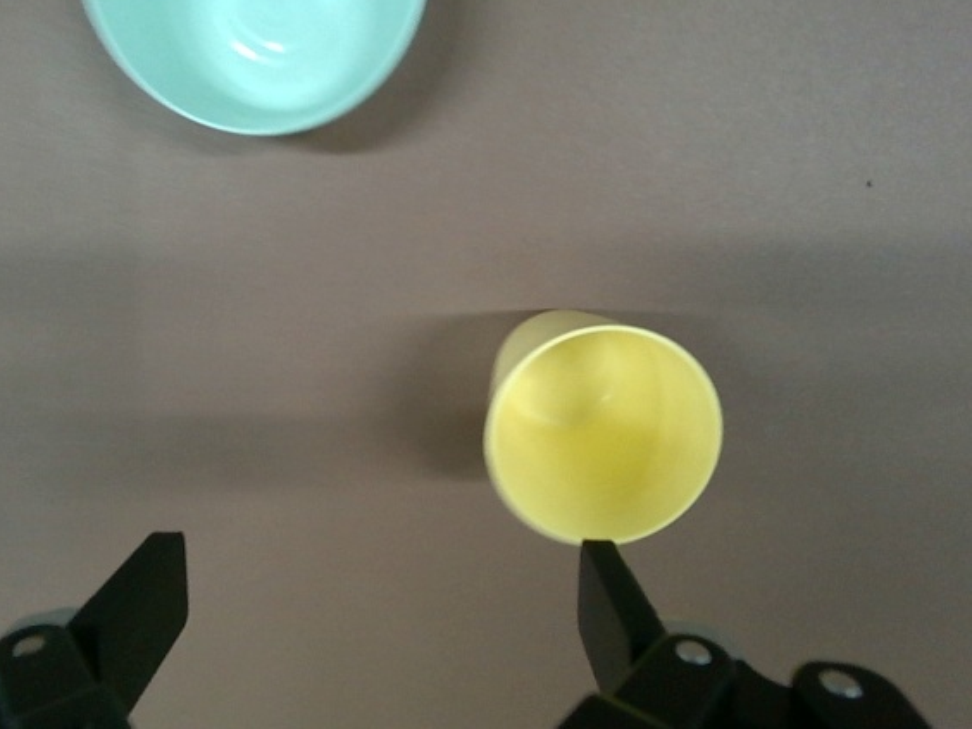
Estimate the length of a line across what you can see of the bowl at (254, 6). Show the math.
Real size ≈ 11.5 cm
Opposite edges: (88, 18), (419, 18)
Apparent size = 419 - 88 = 331 px
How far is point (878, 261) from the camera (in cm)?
28.6
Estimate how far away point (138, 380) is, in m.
0.300
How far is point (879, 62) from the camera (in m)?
0.270
